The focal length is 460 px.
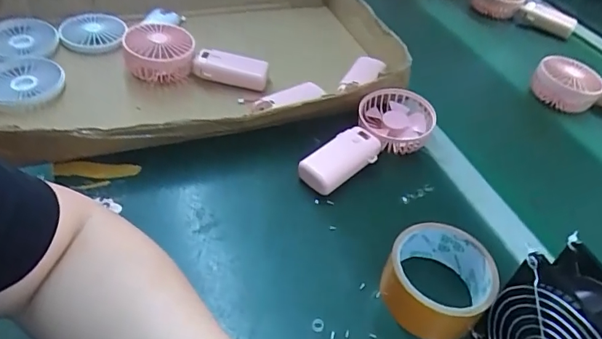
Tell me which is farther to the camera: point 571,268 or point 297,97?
point 297,97

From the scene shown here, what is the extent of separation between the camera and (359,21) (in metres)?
0.610

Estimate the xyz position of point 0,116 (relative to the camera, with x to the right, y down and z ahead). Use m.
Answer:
(-0.330, -0.058, 0.504)

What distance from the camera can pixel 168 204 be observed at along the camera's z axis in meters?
0.458

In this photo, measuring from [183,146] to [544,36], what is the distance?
2.364ft

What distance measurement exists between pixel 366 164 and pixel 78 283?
0.995ft

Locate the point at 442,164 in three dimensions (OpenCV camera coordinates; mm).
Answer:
(169, -6, 548)

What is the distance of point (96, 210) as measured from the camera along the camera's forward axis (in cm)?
34.1

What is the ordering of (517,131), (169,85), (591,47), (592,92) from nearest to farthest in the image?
(169,85) < (592,92) < (517,131) < (591,47)

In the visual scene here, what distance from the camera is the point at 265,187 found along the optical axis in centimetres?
48.7

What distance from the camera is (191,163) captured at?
0.495 m

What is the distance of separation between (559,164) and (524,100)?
118 millimetres

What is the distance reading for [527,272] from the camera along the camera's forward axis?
0.317m

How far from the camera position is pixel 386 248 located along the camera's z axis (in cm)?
44.9

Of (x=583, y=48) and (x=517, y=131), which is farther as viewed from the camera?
(x=583, y=48)

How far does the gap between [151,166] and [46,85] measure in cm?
17.1

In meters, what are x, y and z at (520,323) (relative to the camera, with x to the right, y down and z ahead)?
(0.156, 0.109, 0.326)

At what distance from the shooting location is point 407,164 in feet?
1.722

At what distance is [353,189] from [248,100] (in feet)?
0.579

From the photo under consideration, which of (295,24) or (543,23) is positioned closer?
(295,24)

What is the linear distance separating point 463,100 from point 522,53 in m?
0.221

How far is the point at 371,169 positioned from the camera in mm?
500

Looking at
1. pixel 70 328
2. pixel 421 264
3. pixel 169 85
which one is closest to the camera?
pixel 70 328
